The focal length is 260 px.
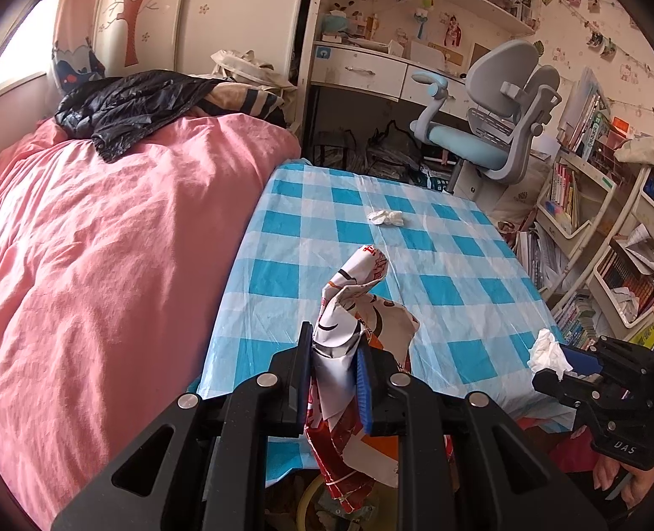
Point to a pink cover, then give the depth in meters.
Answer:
[119, 226], 0.234 meters

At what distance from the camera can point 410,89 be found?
0.95 metres

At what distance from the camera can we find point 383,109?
144.1cm

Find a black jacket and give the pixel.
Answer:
(128, 104)

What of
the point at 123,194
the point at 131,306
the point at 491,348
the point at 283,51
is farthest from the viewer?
the point at 283,51

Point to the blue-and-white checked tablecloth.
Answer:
(437, 286)

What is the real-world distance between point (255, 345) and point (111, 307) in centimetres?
14.7

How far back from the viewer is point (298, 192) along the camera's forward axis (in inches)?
18.00

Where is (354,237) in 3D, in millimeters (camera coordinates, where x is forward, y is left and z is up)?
(386, -41, 41)

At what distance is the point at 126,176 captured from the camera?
319 millimetres

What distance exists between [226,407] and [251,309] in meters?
0.19

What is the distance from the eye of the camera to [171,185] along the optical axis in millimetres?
309

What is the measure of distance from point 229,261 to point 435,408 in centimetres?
30.2

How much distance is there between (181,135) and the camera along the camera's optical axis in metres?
0.46

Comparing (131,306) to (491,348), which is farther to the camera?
(491,348)

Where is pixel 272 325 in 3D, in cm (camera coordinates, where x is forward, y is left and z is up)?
(25.0, 5.4, -5.9)

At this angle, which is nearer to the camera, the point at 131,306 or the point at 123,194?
the point at 131,306

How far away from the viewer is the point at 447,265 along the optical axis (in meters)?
0.38

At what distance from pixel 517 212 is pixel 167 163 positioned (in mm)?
1210

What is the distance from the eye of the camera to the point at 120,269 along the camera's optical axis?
0.21 meters
